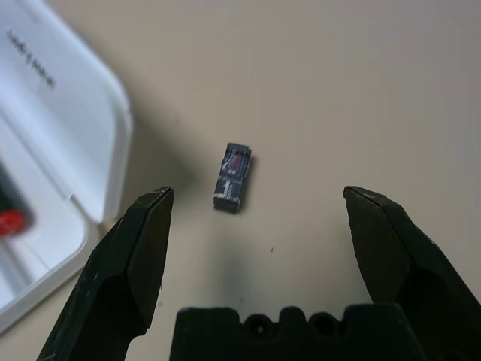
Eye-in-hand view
For the small block at [232, 177], the stationary target, which direction must the nearby lid be moved horizontally in the image?
Answer: right
To put the small block at [232, 177] at the nearby lid, which way in the frame must it move? Answer with up or down.
Answer: up
In terms of width, is the small block at [232, 177] smaller than 1.4 inches? (Y/N)
Answer: Y
